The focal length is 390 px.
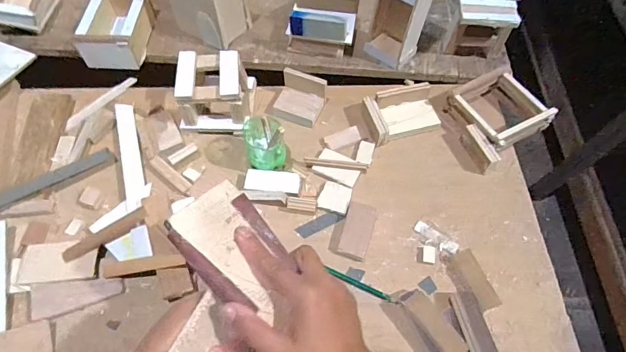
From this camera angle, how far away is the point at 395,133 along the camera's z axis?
24.63 inches

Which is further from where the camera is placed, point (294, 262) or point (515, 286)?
point (515, 286)

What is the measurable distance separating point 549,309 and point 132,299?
52.7 cm

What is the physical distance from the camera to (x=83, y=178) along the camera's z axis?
57.7cm

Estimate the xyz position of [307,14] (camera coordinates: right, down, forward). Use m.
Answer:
(-0.008, -0.261, 0.639)

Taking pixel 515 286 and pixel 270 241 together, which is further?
pixel 515 286

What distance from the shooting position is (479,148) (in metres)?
0.588

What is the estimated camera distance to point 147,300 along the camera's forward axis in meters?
0.498

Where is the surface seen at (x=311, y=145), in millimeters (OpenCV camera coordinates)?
(-3, -48, 634)

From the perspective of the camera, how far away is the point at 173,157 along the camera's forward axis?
59.1cm

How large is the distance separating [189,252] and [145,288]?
22.7 cm

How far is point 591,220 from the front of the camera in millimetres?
1341

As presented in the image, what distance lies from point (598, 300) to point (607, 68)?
0.770m

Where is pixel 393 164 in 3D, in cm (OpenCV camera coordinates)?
(12.3, -1.7, 60.3)

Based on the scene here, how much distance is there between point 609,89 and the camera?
1.300 metres

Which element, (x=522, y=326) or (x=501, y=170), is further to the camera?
(x=501, y=170)

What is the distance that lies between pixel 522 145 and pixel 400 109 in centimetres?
124.5

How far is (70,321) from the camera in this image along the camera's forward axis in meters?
0.480

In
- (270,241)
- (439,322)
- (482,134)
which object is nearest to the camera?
(270,241)

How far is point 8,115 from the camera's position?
0.631 metres

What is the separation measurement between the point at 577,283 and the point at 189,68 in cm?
147.6

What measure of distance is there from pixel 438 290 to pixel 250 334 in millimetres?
280

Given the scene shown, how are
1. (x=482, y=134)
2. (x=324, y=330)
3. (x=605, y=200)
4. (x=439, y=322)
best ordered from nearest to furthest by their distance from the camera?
1. (x=324, y=330)
2. (x=439, y=322)
3. (x=482, y=134)
4. (x=605, y=200)
